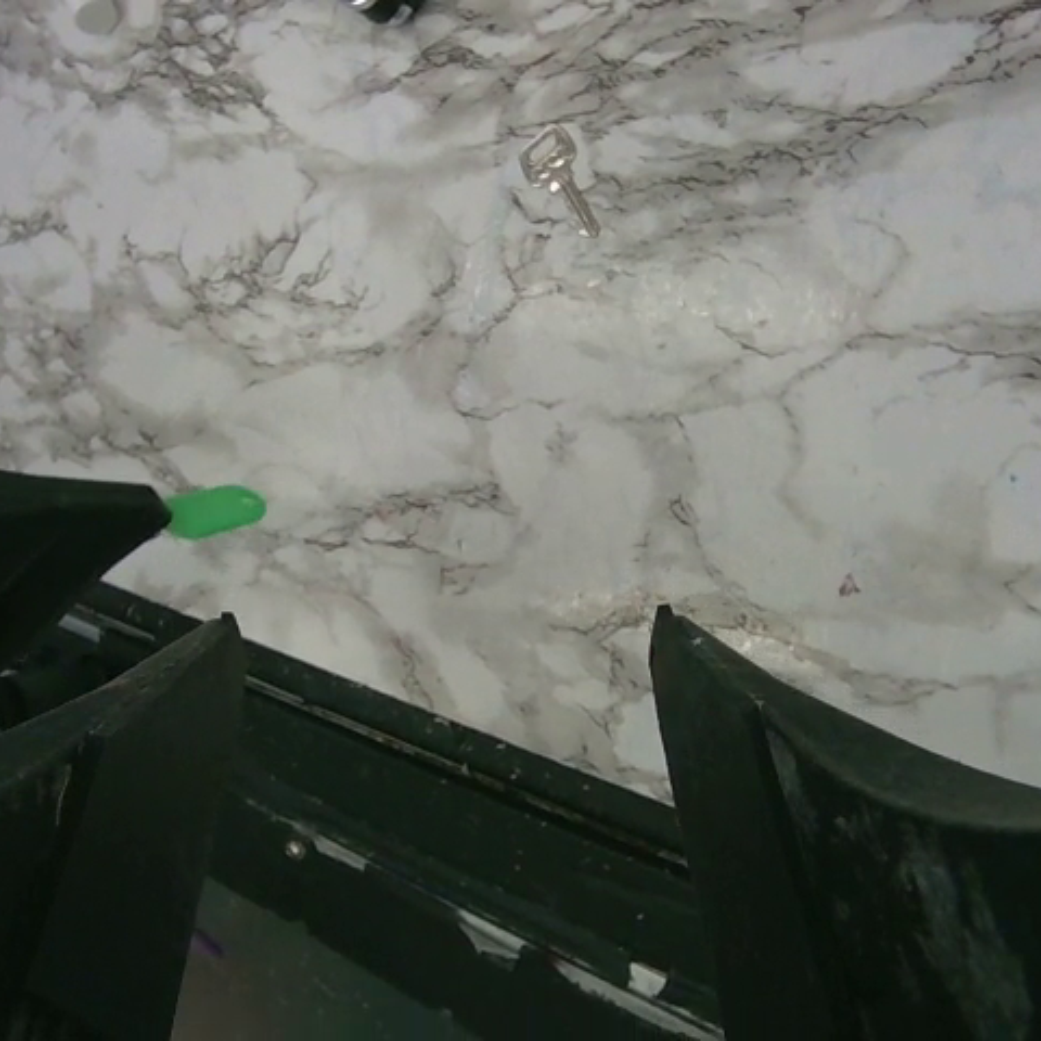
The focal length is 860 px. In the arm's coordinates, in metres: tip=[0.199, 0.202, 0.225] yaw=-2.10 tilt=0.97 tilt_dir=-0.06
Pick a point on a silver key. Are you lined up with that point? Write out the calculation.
Silver key: pixel (549, 157)
Where the gripper would land if lowered vertically: (768, 553)
Offset right in the picture ≈ -0.089 m
Offset up in the picture ≈ 0.167 m
Picture right, in the arm's axes = (cos(yaw), sin(yaw)) = (cos(-2.10), sin(-2.10)) = (-0.505, -0.863)
Picture up, in the arm's axes = (-sin(yaw), cos(yaw)) = (0.863, -0.505)
Move = offset right · picture right + offset up · picture up = -0.089 · (-0.505, -0.863) + 0.167 · (0.863, -0.505) = (0.189, -0.008) m
Goal = tip + move = (0.199, 0.202) + (0.189, -0.008) = (0.388, 0.194) m
Length of the move = √(0.189² + (-0.008)²) = 0.189 m
Lined up (within 0.02 m)? 0.189 ≥ 0.02, so no
